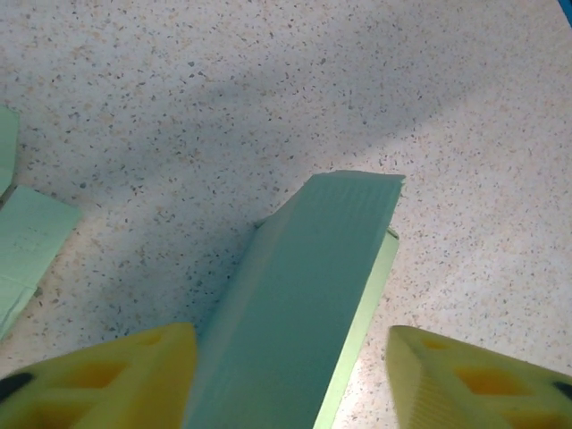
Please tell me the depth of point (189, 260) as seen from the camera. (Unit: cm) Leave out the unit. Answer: 21.9
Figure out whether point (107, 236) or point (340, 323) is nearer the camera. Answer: point (340, 323)
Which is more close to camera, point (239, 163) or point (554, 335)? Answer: point (239, 163)
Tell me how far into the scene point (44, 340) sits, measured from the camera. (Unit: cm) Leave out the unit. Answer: 18.3
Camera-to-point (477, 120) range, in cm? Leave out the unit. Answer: 34.9
